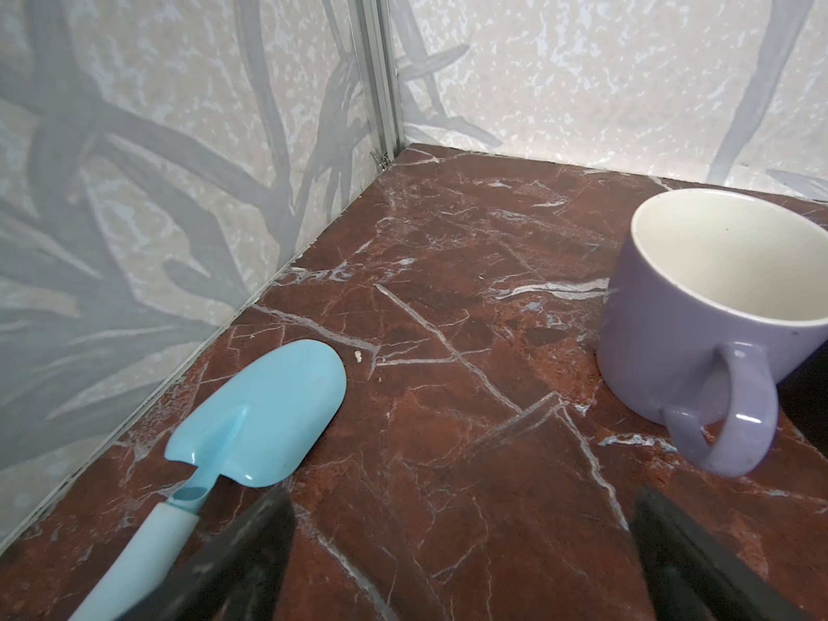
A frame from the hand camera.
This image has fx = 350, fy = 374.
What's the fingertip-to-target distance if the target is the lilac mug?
11.2 cm
